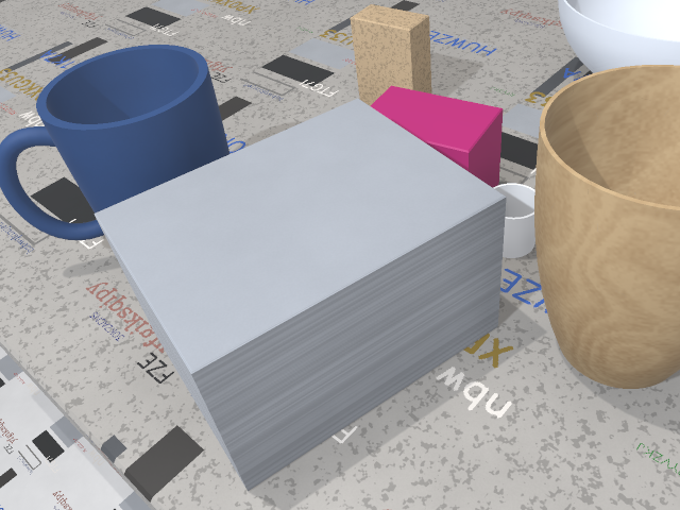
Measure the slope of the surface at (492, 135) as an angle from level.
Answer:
~90 deg
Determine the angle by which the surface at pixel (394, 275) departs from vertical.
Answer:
~0 deg
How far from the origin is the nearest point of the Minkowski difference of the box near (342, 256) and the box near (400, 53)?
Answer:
~10.9 cm
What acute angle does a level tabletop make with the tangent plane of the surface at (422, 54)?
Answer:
~90 deg
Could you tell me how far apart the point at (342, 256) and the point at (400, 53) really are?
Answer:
~23.4 cm
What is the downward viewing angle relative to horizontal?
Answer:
~43 deg
